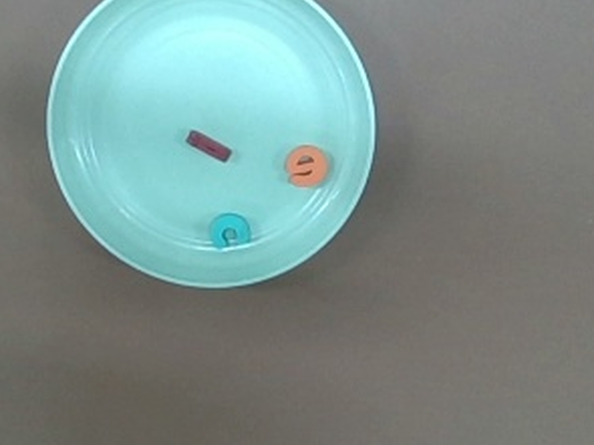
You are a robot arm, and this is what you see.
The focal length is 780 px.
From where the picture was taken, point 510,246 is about 52 cm away.
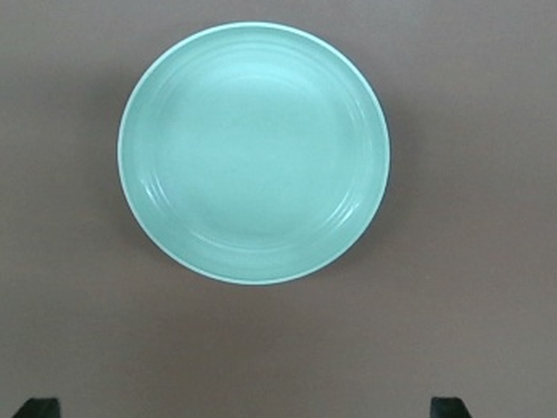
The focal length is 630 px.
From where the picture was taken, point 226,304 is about 52 cm away.
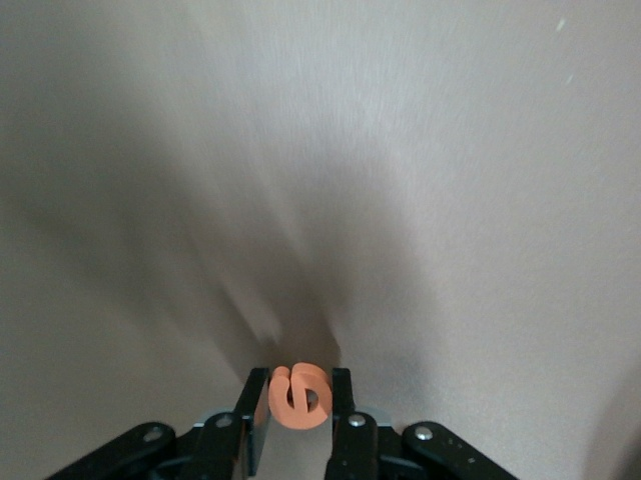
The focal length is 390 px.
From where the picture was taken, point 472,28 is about 14 cm away.
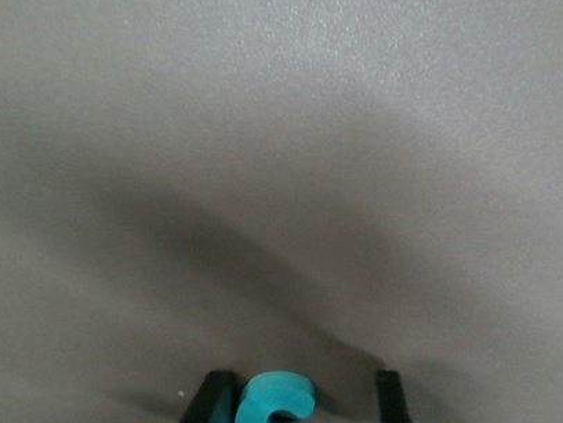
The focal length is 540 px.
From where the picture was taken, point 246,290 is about 15 cm away.
